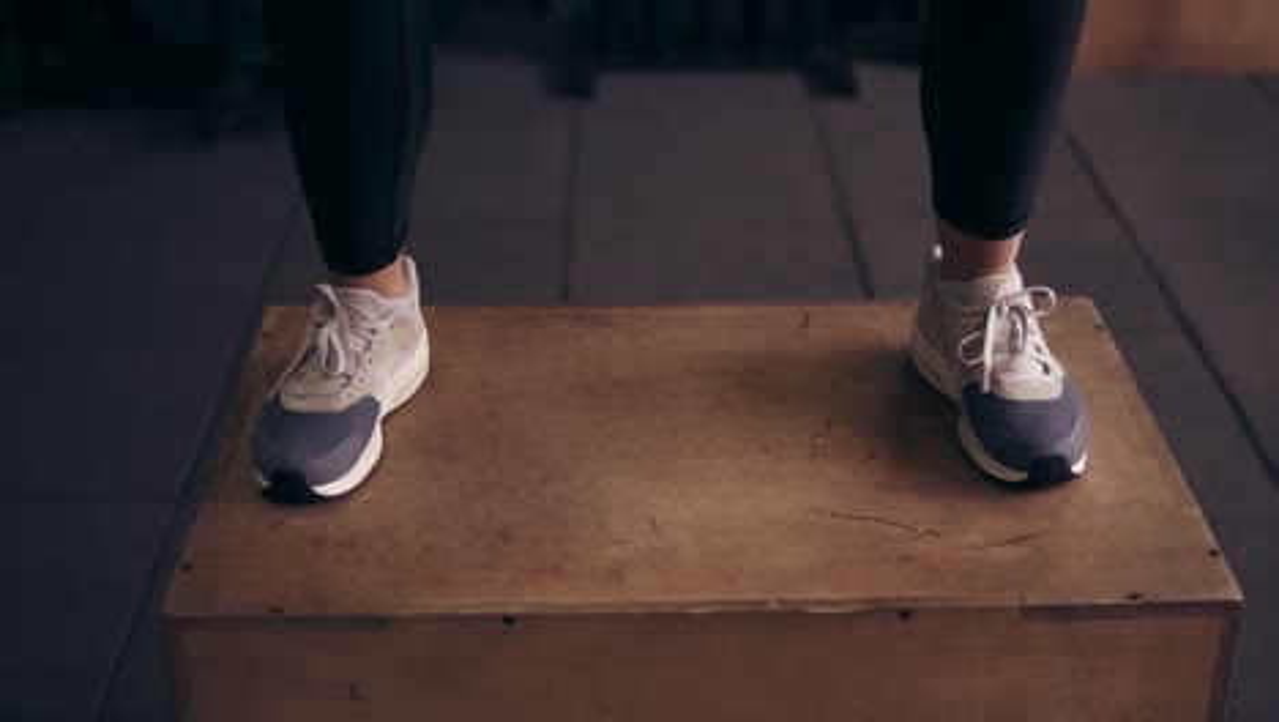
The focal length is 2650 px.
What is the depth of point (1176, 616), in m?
2.012
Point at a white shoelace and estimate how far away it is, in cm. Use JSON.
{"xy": [1009, 335], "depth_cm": 219.9}
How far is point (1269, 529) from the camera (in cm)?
255.2
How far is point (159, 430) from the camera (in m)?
2.735
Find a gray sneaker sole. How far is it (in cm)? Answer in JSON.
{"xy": [979, 455], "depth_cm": 215.4}
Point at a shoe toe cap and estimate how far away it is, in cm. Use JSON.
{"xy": [312, 441], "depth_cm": 212.6}
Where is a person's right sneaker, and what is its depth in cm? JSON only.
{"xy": [340, 392], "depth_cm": 217.4}
